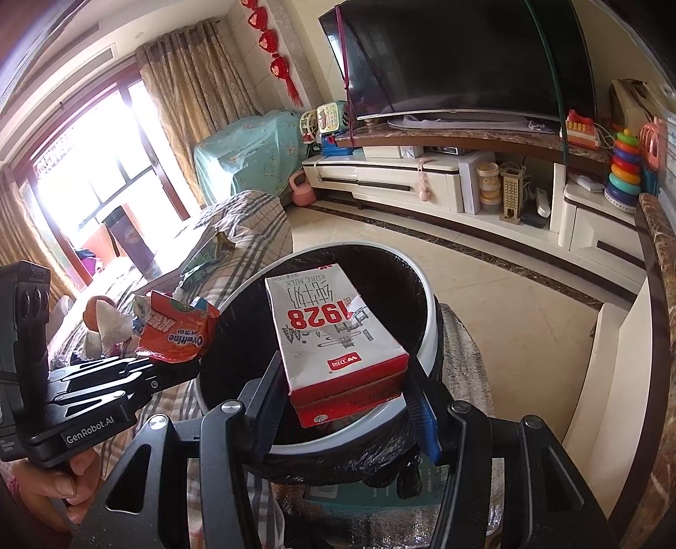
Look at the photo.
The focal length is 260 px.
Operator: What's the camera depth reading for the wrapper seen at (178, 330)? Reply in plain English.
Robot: That's 0.139 m.
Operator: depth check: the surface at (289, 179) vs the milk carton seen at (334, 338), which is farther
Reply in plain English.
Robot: It's the surface at (289, 179).
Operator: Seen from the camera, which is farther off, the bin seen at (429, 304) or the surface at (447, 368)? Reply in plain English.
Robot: It's the surface at (447, 368).
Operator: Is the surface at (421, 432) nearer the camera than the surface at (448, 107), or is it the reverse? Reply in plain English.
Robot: I'd say the surface at (421, 432).
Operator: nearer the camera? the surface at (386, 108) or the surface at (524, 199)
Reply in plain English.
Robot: The surface at (524, 199) sits closer.
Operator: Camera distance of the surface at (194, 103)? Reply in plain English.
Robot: That's 1.683 m.
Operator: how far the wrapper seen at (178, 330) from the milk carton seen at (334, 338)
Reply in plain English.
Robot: About 0.105 m, straight-line.
